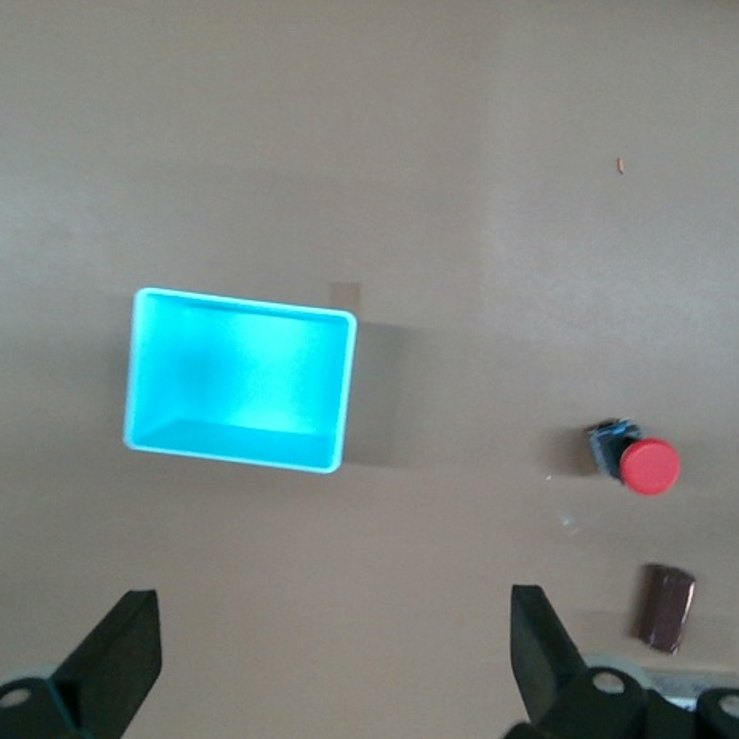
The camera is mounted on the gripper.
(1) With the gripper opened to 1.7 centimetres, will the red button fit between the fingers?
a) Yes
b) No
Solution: b
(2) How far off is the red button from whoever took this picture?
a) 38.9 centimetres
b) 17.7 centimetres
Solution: a
